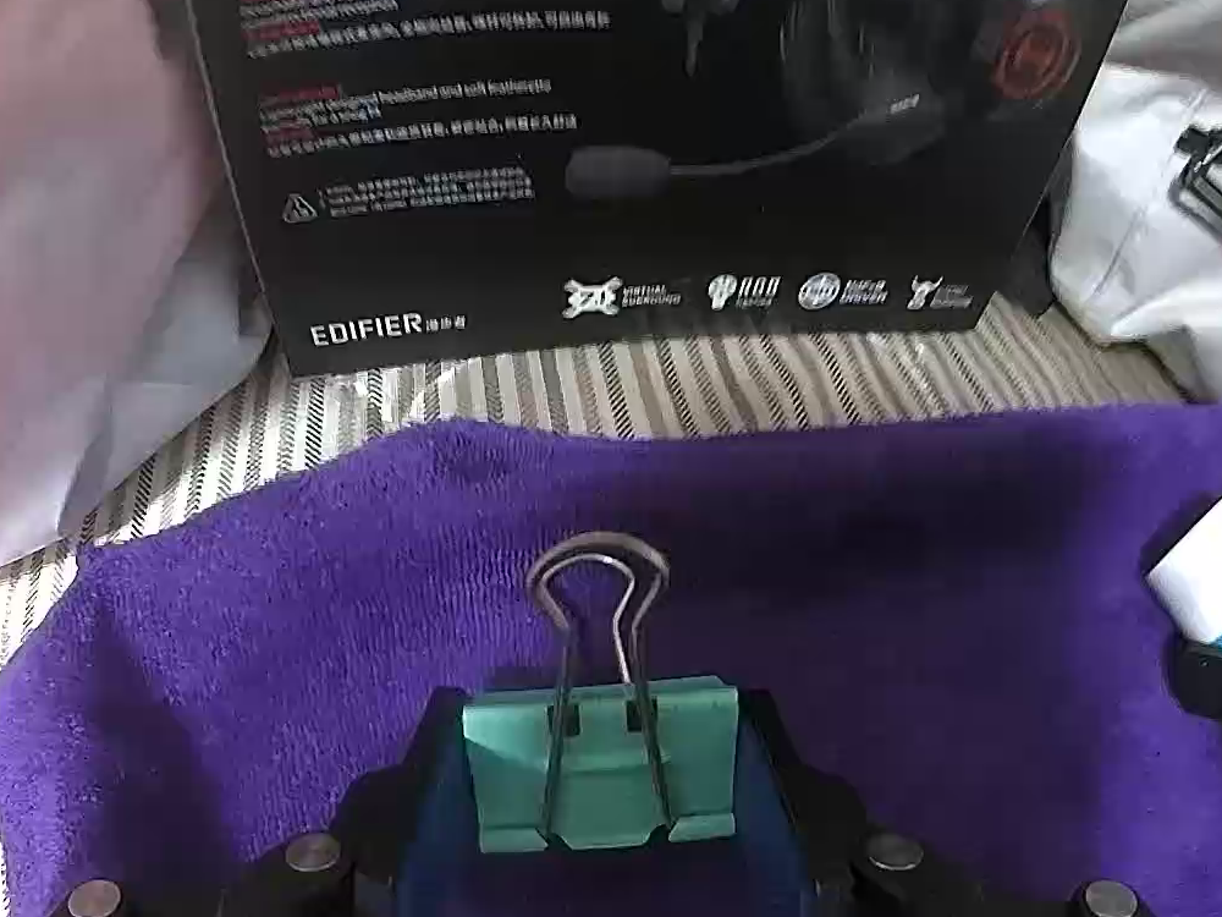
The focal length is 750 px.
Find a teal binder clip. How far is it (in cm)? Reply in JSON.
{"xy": [574, 764], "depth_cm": 10.7}
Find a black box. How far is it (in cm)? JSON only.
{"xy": [609, 3], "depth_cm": 11.8}
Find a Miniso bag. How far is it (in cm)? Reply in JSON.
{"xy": [45, 251], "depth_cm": 10.4}
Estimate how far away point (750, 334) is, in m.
0.204
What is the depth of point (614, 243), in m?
0.170
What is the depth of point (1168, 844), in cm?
12.9
